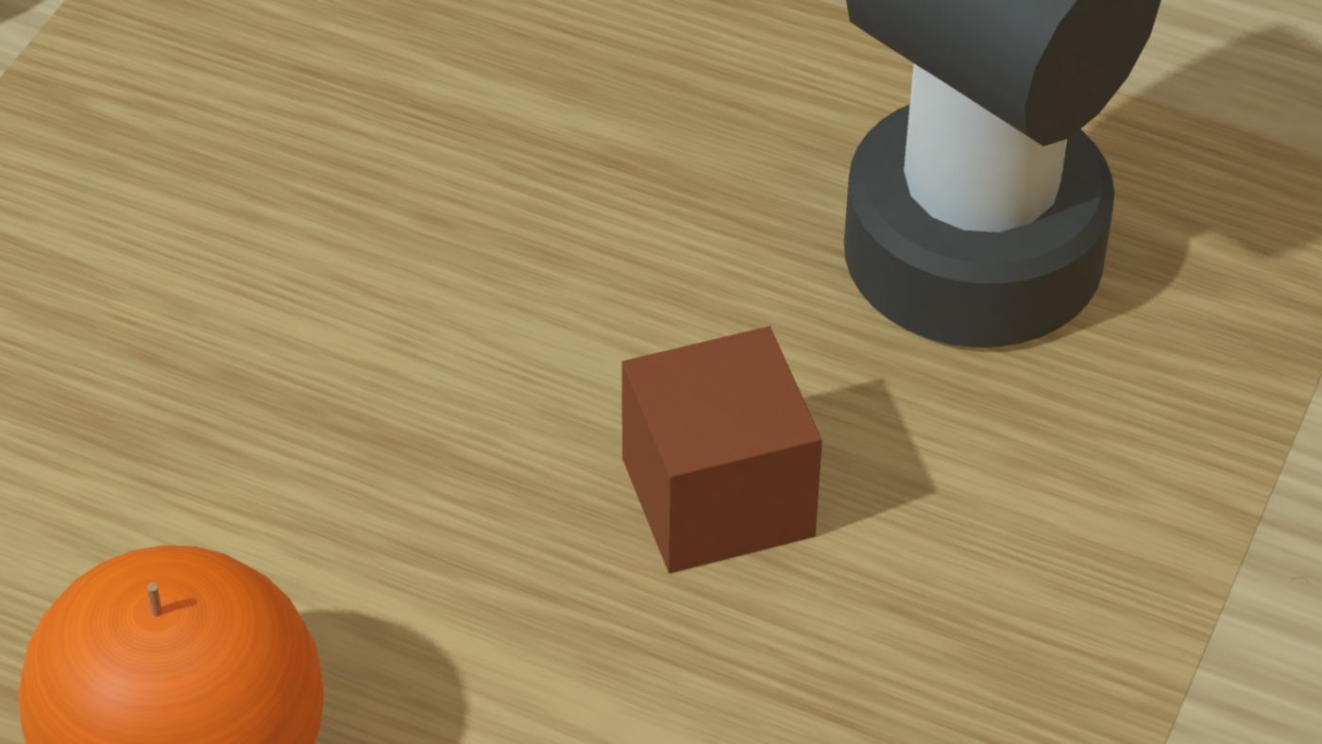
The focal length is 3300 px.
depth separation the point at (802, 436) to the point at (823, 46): 15.7 cm
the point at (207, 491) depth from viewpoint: 90.7 cm
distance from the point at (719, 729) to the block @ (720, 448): 7.3 cm
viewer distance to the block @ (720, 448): 86.4 cm
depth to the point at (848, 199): 94.5 cm
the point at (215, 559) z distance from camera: 81.4 cm
